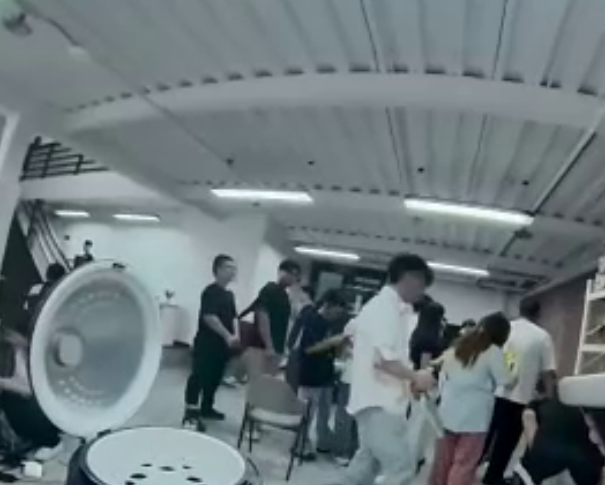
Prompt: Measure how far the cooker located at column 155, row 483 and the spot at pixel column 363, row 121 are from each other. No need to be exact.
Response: Just about 291 centimetres.

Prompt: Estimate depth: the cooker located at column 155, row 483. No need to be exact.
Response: The cooker located at column 155, row 483 sits about 40 centimetres away.

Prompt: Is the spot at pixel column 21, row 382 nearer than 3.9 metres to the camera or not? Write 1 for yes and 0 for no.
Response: 1

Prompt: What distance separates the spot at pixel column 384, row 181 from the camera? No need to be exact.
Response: The camera is 388 centimetres from the spot at pixel column 384, row 181.

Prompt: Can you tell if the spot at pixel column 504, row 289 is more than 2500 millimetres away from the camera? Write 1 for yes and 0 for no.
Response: 1

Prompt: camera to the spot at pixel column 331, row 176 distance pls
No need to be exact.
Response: That's 408 centimetres.

